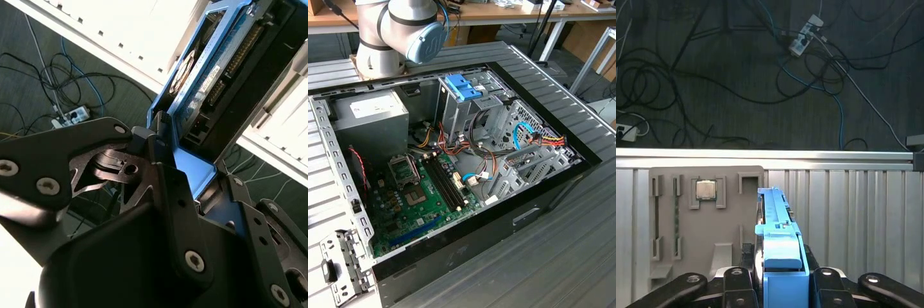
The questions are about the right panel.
Q1. Which of the ribbed grey table at (858, 212) and the disk at (773, 215) is the camera farther from?
A1. ribbed grey table

Q2. Compared with the processor chip at (705, 190), is the spot at (826, 104) farther from the camera?
A2. Yep

Q3. Quick one: depth of the grey parts fixture at (685, 249) (centimeters)? Number only.
A3. 44.7

Q4. What is the Euclidean distance between the disk at (773, 215) and the ribbed grey table at (858, 212) (centimeters)? Number only.
A4. 39.7

Q5. How far away does the spot at (686, 115) sit from the point where this was shot (centimeters)? Number only.
A5. 127.2

Q6. Length of the straight line joining the processor chip at (705, 190) and the grey parts fixture at (685, 249) (centimeters)? Number only.
A6. 11.4

